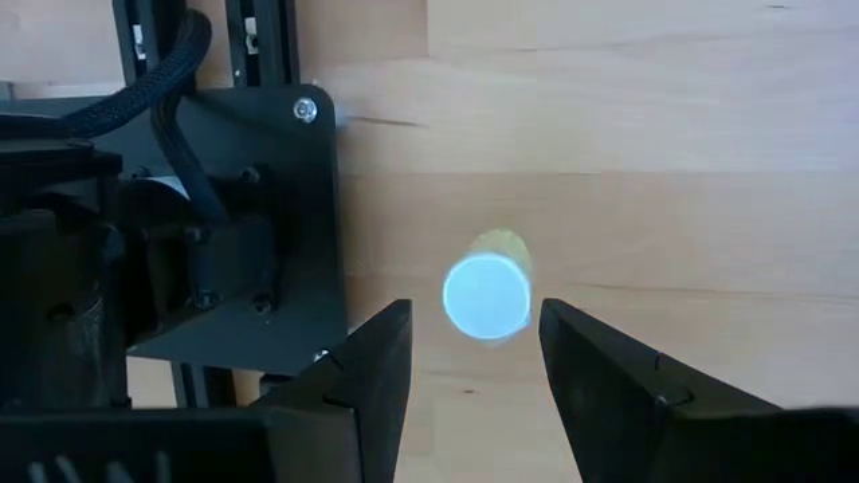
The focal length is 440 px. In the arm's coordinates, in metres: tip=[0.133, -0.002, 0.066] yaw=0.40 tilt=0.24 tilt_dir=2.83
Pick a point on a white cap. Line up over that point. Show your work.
White cap: at (489, 295)
Going straight down, the gripper lands at: (481, 295)
Gap right in the picture: about 0.002 m
Gap up in the picture: about 0.000 m
Picture right, in the arm's axes = (cos(yaw), sin(yaw)) = (cos(0.40), sin(0.40)) = (0.921, 0.389)
Picture up, in the arm's axes = (-sin(yaw), cos(yaw)) = (-0.389, 0.921)
Move = gap right * picture right + gap up * picture up = 0.002 * (0.921, 0.389) + 0.000 * (-0.389, 0.921) = (0.002, 0.001) m
Target = tip + move = (0.133, -0.002) + (0.002, 0.001) = (0.135, -0.001) m
Distance to move = sqrt(0.002^2 + 0.001^2) = 0.002 m
Lined up before moving (within 0.02 m)? 0.002 < 0.02, so yes
